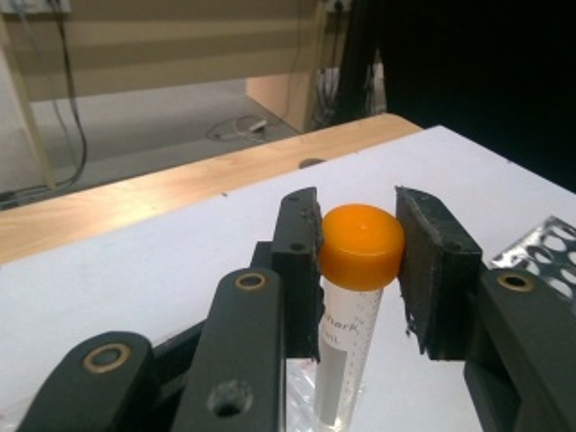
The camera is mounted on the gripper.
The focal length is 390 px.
Input: How far into the scene is the surface at (274, 89), counting from the camera? Round it. Answer in a sentence.
Output: That's 2.07 metres.
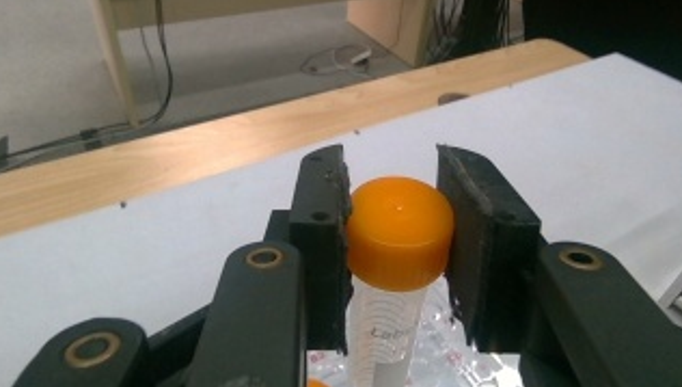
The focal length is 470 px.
Input: How far into the scene is the surface at (59, 78), counting from the camera? Round it. Answer in a sentence.
Output: That's 1.84 metres.
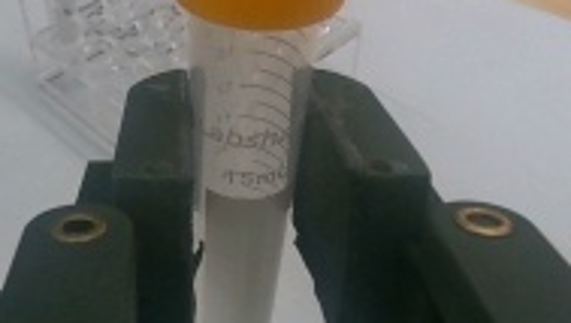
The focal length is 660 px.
Input: How far into the scene is the surface at (351, 104), counting from the camera? Round it. Answer in a sentence.
Output: That's 0.09 metres.
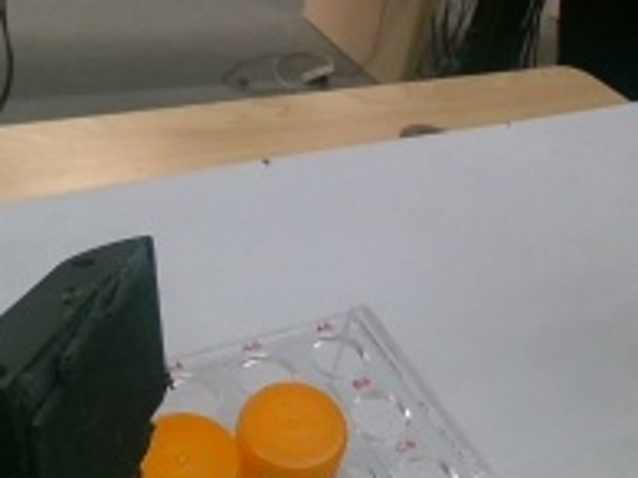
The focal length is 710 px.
Input: How far into the scene is the surface at (629, 155), counting from the camera? Round it. Answer in a sentence.
Output: That's 0.52 metres.
